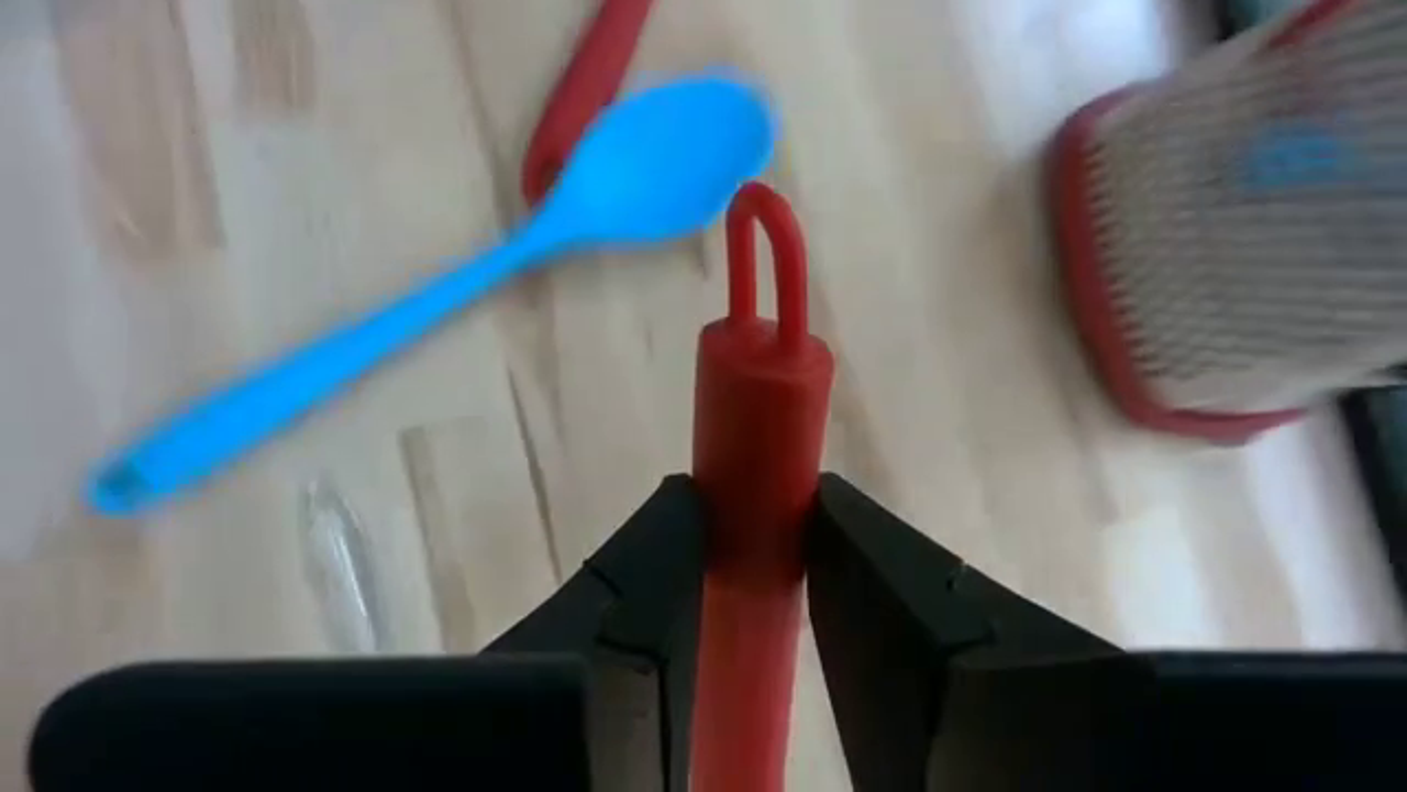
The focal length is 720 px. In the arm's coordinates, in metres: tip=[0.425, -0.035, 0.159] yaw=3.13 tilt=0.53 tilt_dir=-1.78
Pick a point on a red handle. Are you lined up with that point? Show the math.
Red handle: at (755, 476)
Going straight down, the gripper lands at: (769, 517)
Error right in the picture ≈ -0.006 m
Error up in the picture ≈ 0.005 m
Picture right, in the arm's axes = (cos(yaw), sin(yaw)) = (cos(3.13), sin(3.13)) = (-1.000, 0.012)
Picture up, in the arm's axes = (-sin(yaw), cos(yaw)) = (-0.012, -1.000)
Move = error right × picture right + error up × picture up = -0.006 × (-1.000, 0.012) + 0.005 × (-0.012, -1.000) = (0.006, -0.005) m
Goal = tip + move = (0.425, -0.035) + (0.006, -0.005) = (0.431, -0.040) m
Distance to move = √(0.006² + (-0.005)²) = 0.008 m
Lined up (within 0.02 m)? 0.008 < 0.02, so yes
